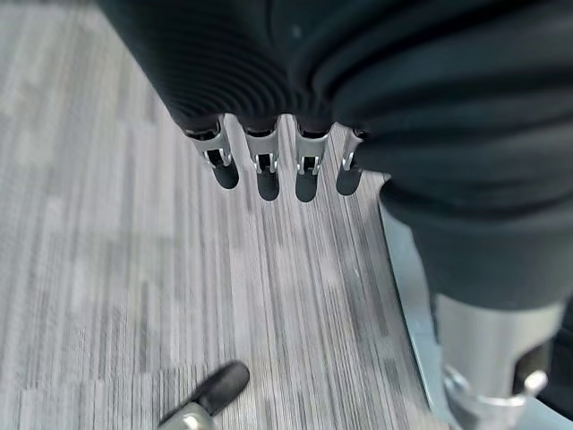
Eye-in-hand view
Prompt: Do you think the spot at pixel (372, 73) or the spot at pixel (264, 331) is closer to the camera? Answer in a sentence.
Response: Between the spot at pixel (372, 73) and the spot at pixel (264, 331), the one that comes first in depth is the spot at pixel (372, 73).

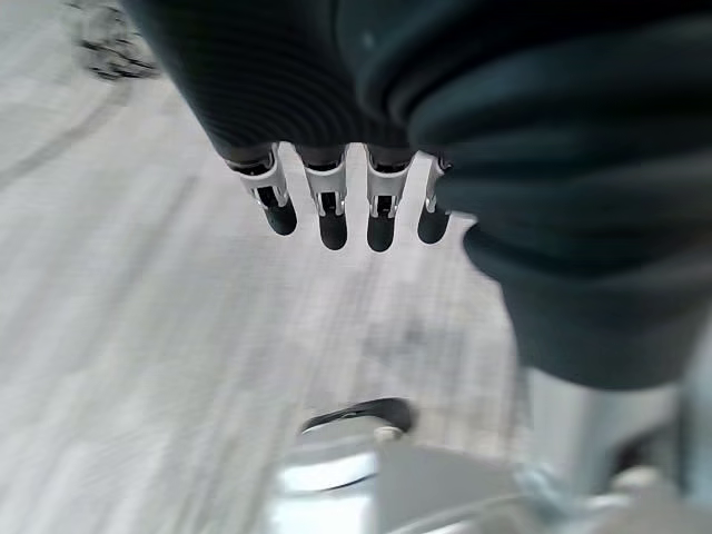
Prompt: Do you think the spot at pixel (511, 313) or the spot at pixel (296, 395) is closer to the camera? Answer in a sentence.
Response: Between the spot at pixel (511, 313) and the spot at pixel (296, 395), the one that comes first in depth is the spot at pixel (511, 313).

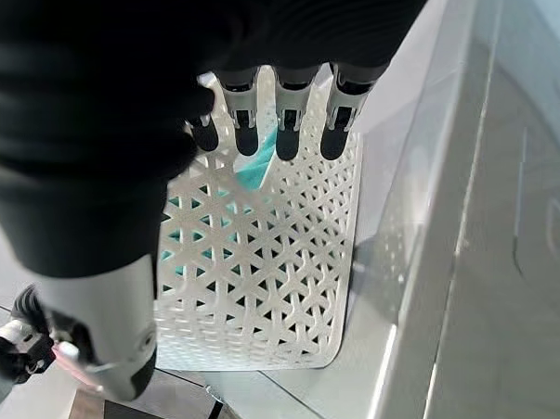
Prompt: Do you think the spot at pixel (128, 390) or the spot at pixel (389, 117) is closer to the camera? Answer in a sentence.
Response: Between the spot at pixel (128, 390) and the spot at pixel (389, 117), the one that comes first in depth is the spot at pixel (128, 390).

